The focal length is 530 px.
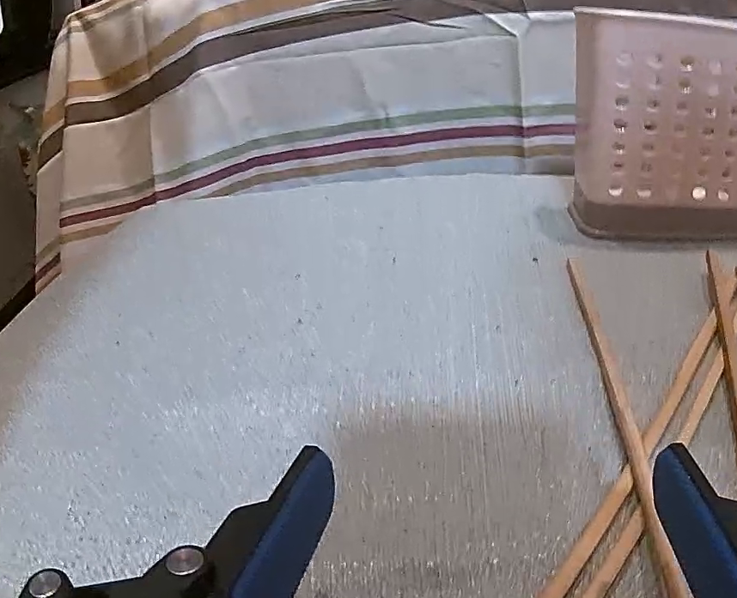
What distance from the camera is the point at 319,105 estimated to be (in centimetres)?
53.5

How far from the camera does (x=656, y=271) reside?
0.894ft

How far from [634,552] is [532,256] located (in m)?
0.199

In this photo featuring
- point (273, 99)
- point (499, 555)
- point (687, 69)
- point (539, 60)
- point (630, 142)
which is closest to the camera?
point (499, 555)

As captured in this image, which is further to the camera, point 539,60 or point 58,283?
point 539,60

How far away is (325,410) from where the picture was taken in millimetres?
219

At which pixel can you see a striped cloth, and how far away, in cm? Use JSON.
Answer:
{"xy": [494, 49], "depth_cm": 45.9}

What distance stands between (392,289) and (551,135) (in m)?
0.297

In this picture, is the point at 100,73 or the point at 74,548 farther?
the point at 100,73

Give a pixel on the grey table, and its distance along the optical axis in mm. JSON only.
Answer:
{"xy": [356, 365], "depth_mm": 243}

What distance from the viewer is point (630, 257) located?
0.949ft

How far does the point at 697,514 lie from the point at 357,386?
16.6 centimetres

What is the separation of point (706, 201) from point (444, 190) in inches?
7.78

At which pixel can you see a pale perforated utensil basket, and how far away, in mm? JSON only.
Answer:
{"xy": [696, 133], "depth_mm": 266}

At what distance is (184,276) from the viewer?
352 millimetres

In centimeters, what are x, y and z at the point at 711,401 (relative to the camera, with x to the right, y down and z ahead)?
(14.0, 4.3, 18.2)

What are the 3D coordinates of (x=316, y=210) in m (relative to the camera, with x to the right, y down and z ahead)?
(-0.042, -0.069, 0.413)

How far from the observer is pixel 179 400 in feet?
0.787

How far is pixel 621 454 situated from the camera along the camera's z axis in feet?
0.562

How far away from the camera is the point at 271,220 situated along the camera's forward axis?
410 millimetres
